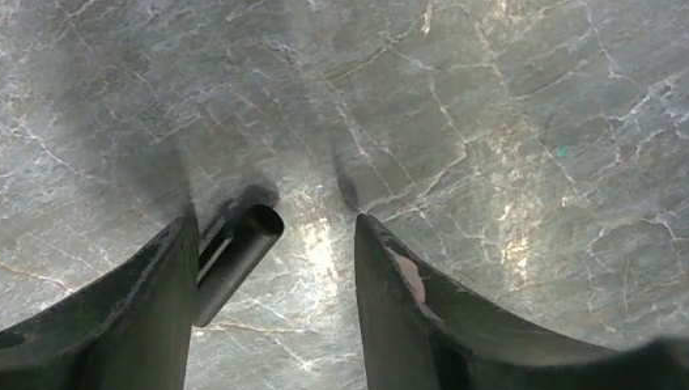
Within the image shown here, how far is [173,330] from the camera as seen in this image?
0.370ft

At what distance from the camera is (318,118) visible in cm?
13.2

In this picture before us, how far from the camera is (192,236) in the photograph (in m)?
0.13

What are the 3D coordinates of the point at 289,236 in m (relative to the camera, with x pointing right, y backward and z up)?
(-0.016, -0.156, -0.011)

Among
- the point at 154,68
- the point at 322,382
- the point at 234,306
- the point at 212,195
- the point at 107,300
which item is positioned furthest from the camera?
the point at 322,382

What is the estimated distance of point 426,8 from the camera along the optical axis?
118 millimetres

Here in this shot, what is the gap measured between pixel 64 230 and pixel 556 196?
0.13 meters

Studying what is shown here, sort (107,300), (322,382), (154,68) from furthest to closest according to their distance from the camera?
(322,382)
(154,68)
(107,300)

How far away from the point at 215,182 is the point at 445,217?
0.06 metres

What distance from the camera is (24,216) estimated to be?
0.14 m

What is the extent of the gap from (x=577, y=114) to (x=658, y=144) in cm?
2.7

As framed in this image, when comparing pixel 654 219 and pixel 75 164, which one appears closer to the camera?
pixel 75 164

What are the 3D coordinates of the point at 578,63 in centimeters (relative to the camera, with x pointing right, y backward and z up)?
(5.3, -13.4, 3.0)

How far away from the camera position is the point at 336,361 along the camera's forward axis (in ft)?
0.66

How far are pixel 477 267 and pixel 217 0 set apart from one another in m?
0.11

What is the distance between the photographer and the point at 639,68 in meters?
0.14

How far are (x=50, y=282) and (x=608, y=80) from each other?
15.5 cm

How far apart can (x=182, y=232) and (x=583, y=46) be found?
0.10 meters

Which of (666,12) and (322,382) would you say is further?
(322,382)

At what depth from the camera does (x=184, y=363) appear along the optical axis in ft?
0.42

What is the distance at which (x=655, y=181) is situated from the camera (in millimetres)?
163

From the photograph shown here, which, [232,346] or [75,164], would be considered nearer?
[75,164]

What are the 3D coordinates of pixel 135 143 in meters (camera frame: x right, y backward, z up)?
(-0.049, -0.128, 0.012)
